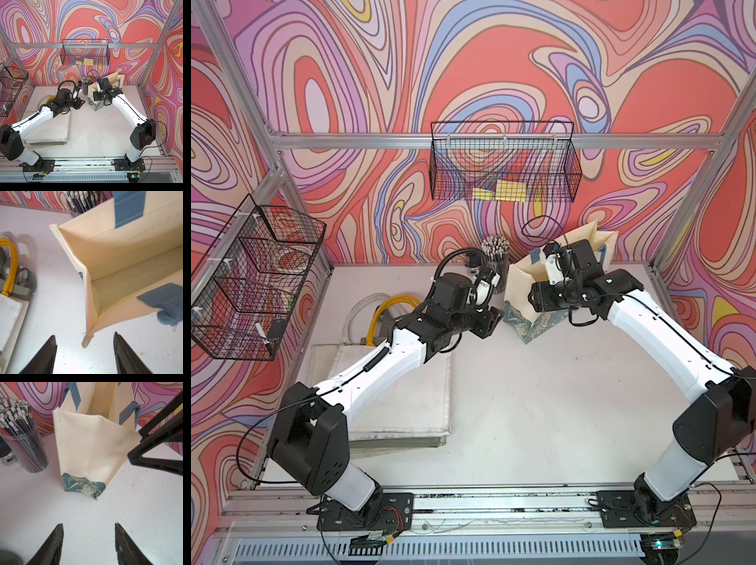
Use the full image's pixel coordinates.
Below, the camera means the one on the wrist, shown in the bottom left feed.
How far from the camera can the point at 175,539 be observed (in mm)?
316

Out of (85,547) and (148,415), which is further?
(148,415)

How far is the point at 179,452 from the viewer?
21.92 inches

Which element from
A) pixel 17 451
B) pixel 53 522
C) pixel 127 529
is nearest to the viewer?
pixel 17 451

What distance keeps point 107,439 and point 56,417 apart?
0.260 ft

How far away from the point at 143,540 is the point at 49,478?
0.339 metres

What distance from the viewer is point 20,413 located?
0.203m

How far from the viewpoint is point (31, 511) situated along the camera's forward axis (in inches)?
11.43

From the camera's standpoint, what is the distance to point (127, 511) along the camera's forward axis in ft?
1.094

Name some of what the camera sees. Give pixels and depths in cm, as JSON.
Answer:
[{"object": "canvas bag", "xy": [88, 445], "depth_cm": 17.4}]

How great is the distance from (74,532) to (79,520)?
32 mm

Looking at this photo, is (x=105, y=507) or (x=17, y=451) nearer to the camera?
(x=17, y=451)

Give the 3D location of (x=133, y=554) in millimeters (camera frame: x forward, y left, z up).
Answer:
(62, -24, -45)

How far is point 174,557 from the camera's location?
0.294 metres

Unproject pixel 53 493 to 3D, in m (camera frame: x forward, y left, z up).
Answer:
(0.324, 0.122, -0.060)

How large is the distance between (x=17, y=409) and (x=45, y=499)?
226 millimetres

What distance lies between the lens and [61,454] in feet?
0.631

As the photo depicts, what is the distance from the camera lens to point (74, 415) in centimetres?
13.4
